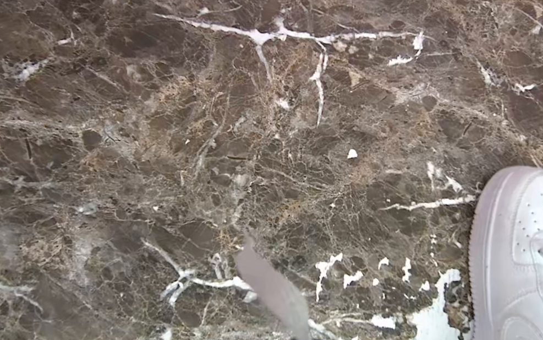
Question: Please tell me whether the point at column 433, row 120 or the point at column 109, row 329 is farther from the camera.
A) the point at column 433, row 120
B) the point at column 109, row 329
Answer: A

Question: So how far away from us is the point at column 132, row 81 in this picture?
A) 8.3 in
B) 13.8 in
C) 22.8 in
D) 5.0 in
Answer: B

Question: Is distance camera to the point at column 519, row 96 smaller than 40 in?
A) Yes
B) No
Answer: A

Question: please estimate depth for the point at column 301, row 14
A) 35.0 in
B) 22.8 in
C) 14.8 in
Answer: C

